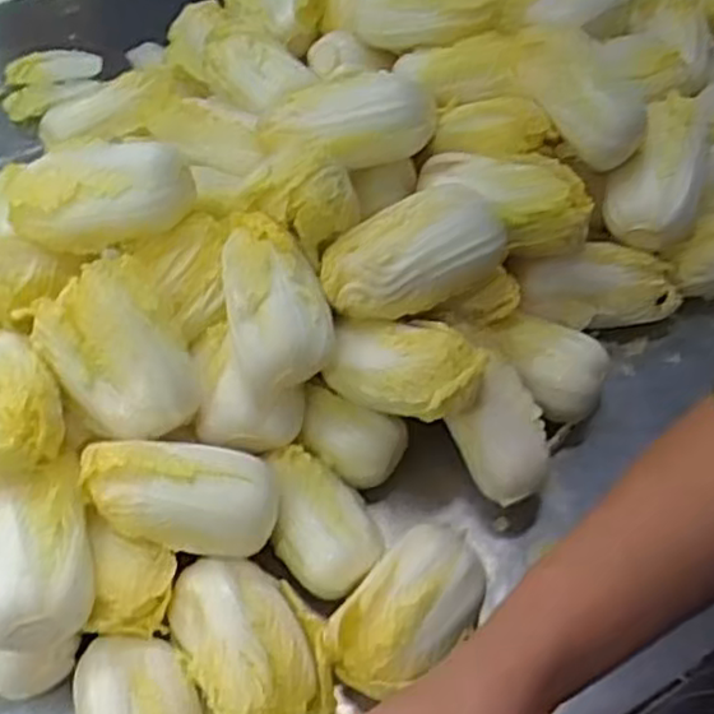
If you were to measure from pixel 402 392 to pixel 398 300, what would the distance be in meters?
0.069

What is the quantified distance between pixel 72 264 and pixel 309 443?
23.0cm

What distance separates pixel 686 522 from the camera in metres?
0.394

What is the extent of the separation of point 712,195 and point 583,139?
0.621 feet

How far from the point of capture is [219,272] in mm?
649

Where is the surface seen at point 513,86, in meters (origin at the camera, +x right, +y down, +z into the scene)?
(0.140, -0.242, 0.762)

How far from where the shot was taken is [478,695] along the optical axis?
1.167 feet

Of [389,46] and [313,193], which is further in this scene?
[389,46]

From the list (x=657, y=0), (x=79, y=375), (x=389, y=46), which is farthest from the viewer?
(x=657, y=0)

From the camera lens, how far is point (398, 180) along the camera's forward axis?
76.3 cm

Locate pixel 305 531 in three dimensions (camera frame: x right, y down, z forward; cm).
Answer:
(-3.7, 12.4, 61.3)

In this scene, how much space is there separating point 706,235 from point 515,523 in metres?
0.329

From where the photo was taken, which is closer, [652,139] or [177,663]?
[177,663]

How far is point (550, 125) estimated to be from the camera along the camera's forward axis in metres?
0.747

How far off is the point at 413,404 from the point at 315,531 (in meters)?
0.114

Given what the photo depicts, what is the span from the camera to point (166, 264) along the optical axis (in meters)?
0.640

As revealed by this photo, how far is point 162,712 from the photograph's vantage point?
0.544 m

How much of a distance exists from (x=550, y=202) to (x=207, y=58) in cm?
37.6

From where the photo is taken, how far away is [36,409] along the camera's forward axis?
55.2 cm

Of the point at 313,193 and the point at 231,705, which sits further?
the point at 313,193

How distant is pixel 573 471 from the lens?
28.26 inches

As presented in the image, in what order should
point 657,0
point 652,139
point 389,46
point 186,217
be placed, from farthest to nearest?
point 657,0 > point 389,46 > point 652,139 > point 186,217

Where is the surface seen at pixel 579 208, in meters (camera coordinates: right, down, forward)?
(0.189, -0.126, 0.726)
